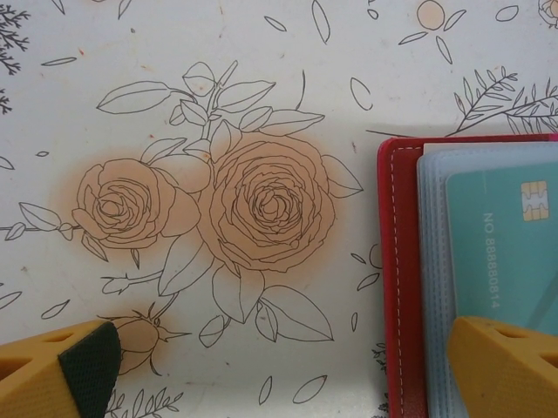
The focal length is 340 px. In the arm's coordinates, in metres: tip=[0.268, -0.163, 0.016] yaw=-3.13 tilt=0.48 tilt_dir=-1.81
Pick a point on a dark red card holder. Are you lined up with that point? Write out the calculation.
Dark red card holder: at (398, 152)
Where the gripper would land: (278, 326)
Error right in the image ≈ 0.035 m
Error up in the image ≈ 0.051 m
Image right, in the arm's axes = (cos(yaw), sin(yaw)) = (cos(-3.13), sin(-3.13)) = (-1.000, -0.012)
Image up, in the arm's axes = (-sin(yaw), cos(yaw)) = (0.012, -1.000)
Move = error right × image right + error up × image up = 0.035 × (-1.000, -0.012) + 0.051 × (0.012, -1.000) = (-0.034, -0.051) m
Goal = tip + move = (0.268, -0.163) + (-0.034, -0.051) = (0.234, -0.214) m
Distance to move = √((-0.034)² + (-0.051)²) = 0.061 m
Lined up (within 0.02 m)? 0.061 ≥ 0.02, so no
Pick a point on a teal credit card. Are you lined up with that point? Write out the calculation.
Teal credit card: at (502, 209)
Where the gripper would land: (278, 326)
Error right in the image ≈ 0.063 m
Error up in the image ≈ 0.034 m
Image right, in the arm's axes = (cos(yaw), sin(yaw)) = (cos(-3.13), sin(-3.13)) = (-1.000, -0.012)
Image up, in the arm's axes = (-sin(yaw), cos(yaw)) = (0.012, -1.000)
Move = error right × image right + error up × image up = 0.063 × (-1.000, -0.012) + 0.034 × (0.012, -1.000) = (-0.063, -0.035) m
Goal = tip + move = (0.268, -0.163) + (-0.063, -0.035) = (0.205, -0.198) m
Distance to move = √((-0.063)² + (-0.035)²) = 0.072 m
Lined up (within 0.02 m)? 0.072 ≥ 0.02, so no
